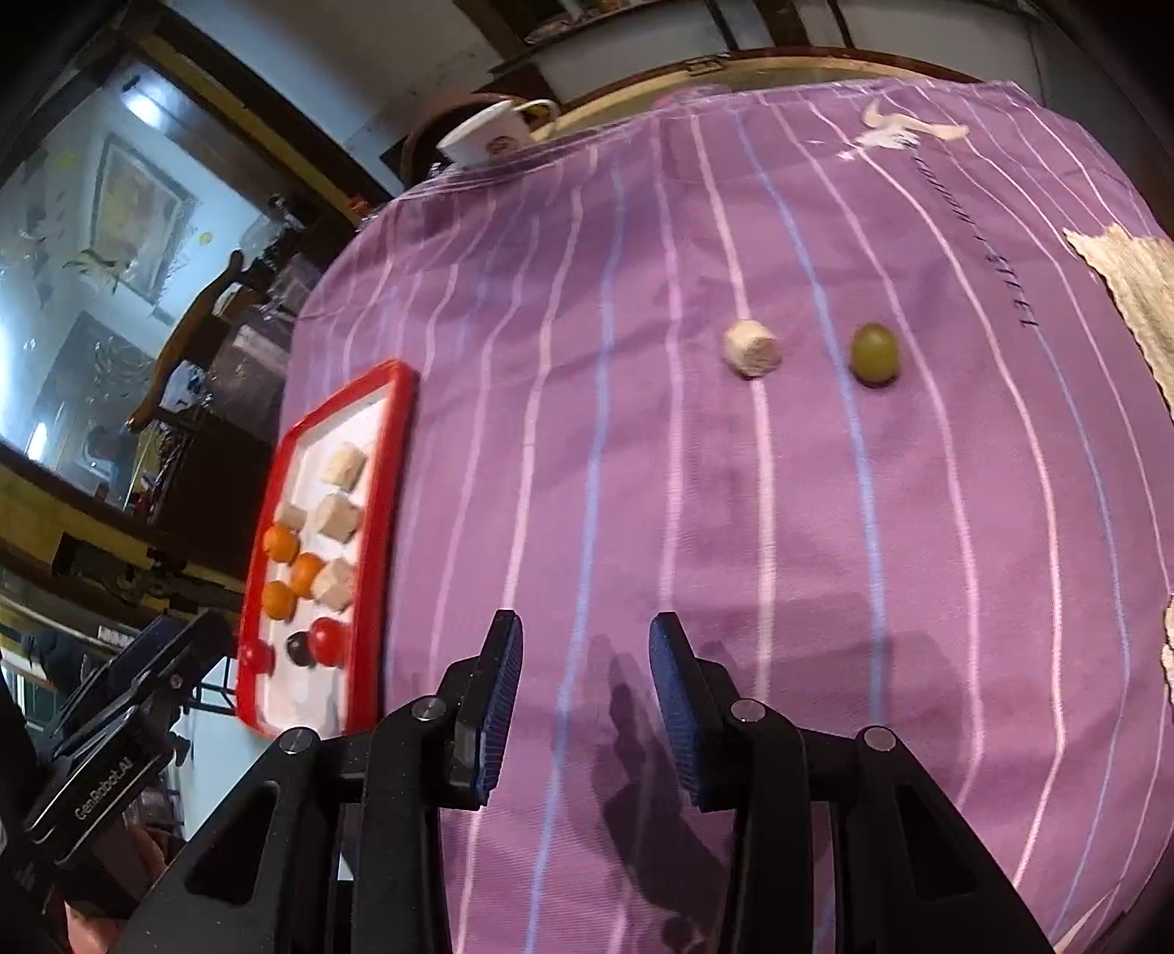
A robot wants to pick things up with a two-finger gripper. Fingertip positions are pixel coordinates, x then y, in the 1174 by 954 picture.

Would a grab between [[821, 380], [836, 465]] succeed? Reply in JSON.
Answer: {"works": false, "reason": "misses"}

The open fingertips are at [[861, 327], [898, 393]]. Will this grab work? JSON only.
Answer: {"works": true}

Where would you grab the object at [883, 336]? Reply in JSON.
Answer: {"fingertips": [[828, 352], [920, 368]]}

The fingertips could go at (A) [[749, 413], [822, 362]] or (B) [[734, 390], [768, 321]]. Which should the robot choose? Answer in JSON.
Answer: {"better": "B", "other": "misses"}

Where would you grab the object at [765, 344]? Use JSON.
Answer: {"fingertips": [[715, 378], [783, 329]]}

